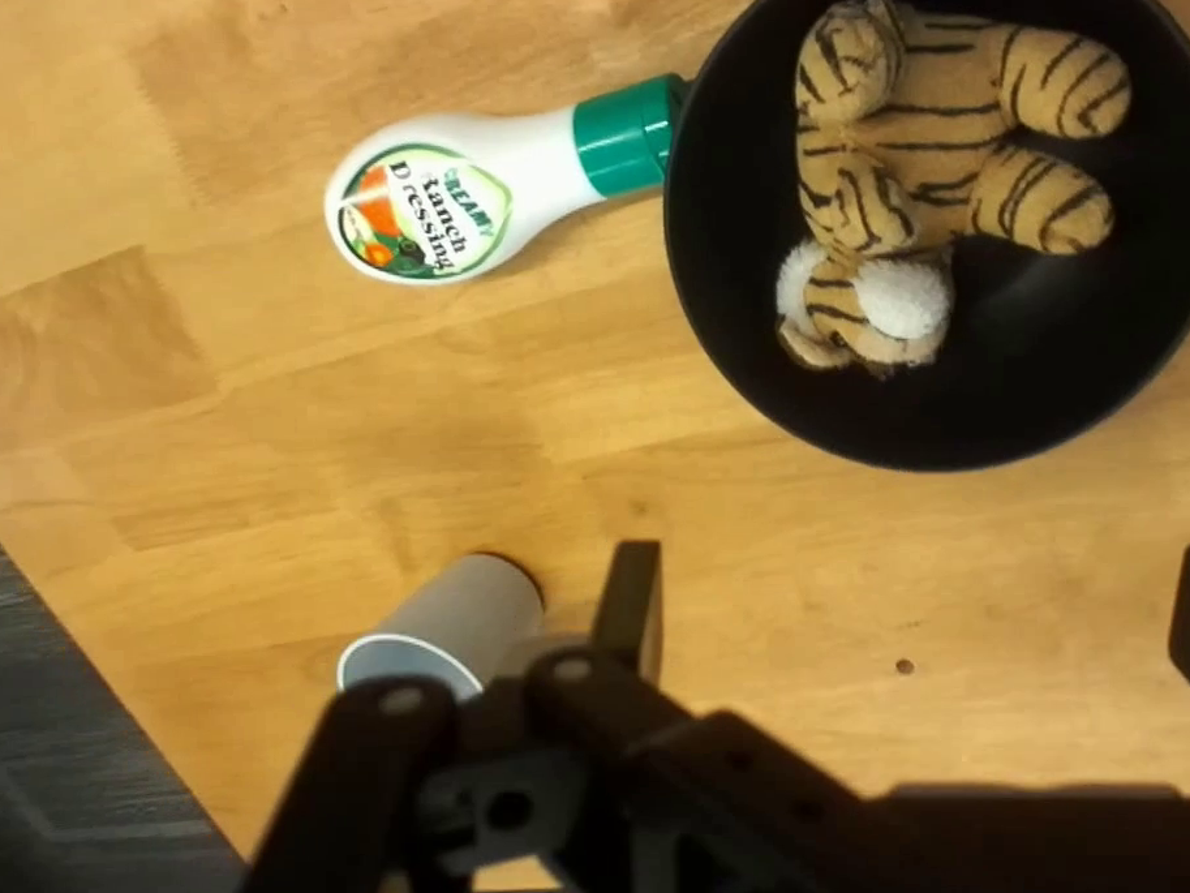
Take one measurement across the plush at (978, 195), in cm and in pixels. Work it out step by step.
True size: about 9.6 cm
Edges: (799, 180), (1112, 207)
Apparent size = sqrt((1112 - 799)^2 + (207 - 180)^2) = 314 px
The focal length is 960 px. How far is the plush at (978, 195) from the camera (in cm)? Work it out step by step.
Distance = focal length * true size / apparent size = 960 * 9.6 / 314 = 29.4 cm
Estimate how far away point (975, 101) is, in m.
0.291
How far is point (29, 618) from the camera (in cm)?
190.1
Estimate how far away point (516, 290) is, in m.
0.414
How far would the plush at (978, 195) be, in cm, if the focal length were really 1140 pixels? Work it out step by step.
Distance = focal length * true size / apparent size = 1140 * 9.6 / 314 = 34.9 cm
